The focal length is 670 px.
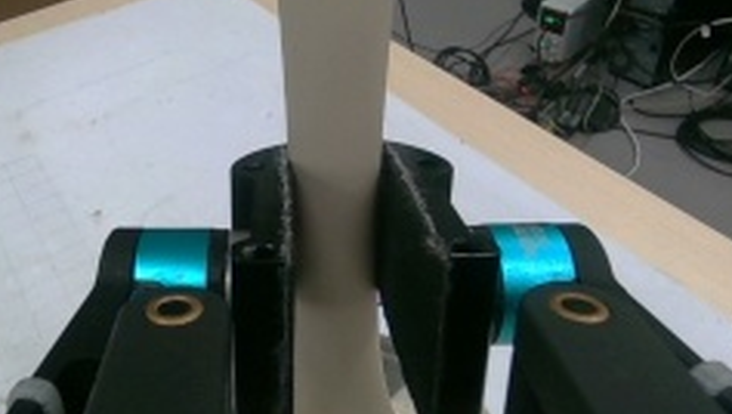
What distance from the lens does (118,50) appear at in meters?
0.604

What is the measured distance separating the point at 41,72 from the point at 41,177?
165mm

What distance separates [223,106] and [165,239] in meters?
0.461

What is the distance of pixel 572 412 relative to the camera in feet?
0.199

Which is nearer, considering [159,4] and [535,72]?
[159,4]

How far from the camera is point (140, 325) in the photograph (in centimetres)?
6.3

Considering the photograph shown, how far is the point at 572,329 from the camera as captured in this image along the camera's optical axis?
0.068m

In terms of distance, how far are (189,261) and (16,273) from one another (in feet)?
1.231

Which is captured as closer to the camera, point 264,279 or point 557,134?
point 264,279

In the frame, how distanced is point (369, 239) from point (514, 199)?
340 mm

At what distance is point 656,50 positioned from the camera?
162.5 centimetres

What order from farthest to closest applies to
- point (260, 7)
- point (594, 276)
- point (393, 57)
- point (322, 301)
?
point (260, 7), point (393, 57), point (322, 301), point (594, 276)

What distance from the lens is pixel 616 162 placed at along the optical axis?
1.510 m

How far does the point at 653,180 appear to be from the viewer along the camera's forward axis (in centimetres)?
146.7

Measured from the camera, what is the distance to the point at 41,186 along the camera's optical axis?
458mm

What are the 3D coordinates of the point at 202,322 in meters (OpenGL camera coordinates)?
(-0.016, -0.011, -0.065)

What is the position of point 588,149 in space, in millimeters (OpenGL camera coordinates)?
(474, 126, -1539)

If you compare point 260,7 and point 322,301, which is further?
point 260,7

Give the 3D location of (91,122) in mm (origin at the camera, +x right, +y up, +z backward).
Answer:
(-224, 69, -518)

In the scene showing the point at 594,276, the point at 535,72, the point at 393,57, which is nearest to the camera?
the point at 594,276

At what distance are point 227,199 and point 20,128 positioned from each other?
0.210m

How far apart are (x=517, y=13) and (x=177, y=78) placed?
1614mm

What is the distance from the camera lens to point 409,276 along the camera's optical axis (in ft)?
0.295
